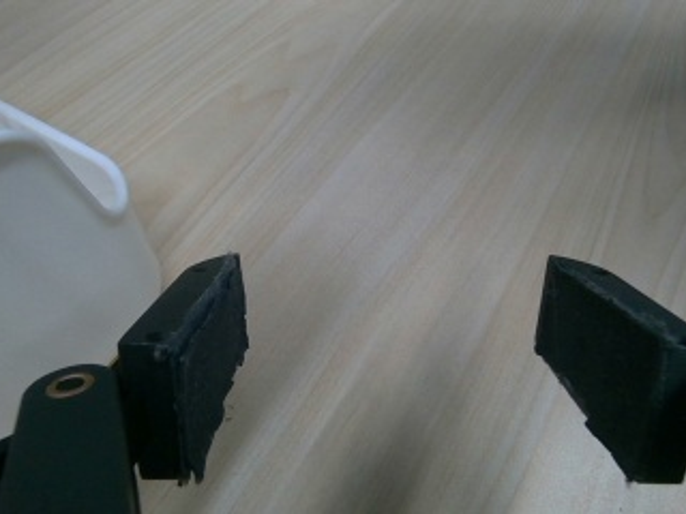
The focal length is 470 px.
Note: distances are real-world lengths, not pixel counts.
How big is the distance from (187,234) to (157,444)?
0.414ft

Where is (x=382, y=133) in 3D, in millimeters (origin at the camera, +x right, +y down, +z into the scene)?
(18, -55, 209)

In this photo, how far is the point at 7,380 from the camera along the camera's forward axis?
115mm

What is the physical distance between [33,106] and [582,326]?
0.829 ft

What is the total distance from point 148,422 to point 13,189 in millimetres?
54

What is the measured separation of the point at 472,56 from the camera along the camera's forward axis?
23.5cm

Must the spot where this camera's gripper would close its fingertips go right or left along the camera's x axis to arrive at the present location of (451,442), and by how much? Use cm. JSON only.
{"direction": "right", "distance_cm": 2.2}

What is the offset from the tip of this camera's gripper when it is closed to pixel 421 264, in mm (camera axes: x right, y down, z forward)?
(18, -5, 61)

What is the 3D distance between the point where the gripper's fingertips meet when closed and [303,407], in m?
0.059

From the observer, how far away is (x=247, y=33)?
0.818 feet

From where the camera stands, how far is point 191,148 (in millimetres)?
207

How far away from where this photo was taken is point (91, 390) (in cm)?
6.4

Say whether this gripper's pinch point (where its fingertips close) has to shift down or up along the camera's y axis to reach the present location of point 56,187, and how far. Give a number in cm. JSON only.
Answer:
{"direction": "up", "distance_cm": 2.2}

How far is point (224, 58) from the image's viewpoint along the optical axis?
0.239 metres

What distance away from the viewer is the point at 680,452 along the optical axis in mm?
69

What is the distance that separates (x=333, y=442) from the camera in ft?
0.470

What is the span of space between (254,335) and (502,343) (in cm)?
8.5

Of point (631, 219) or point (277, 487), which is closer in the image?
point (277, 487)

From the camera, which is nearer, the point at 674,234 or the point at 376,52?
the point at 674,234

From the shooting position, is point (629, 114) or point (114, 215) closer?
point (114, 215)

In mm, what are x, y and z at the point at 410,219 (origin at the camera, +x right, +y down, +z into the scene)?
(27, -15, 185)

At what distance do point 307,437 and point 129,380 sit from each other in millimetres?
89

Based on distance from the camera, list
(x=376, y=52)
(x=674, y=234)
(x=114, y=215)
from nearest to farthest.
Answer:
(x=114, y=215) < (x=674, y=234) < (x=376, y=52)

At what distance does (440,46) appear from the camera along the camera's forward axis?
0.788 ft

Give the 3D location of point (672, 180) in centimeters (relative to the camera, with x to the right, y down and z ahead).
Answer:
(13.8, -3.2, 19.1)

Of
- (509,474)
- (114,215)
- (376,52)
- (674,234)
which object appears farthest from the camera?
(376,52)
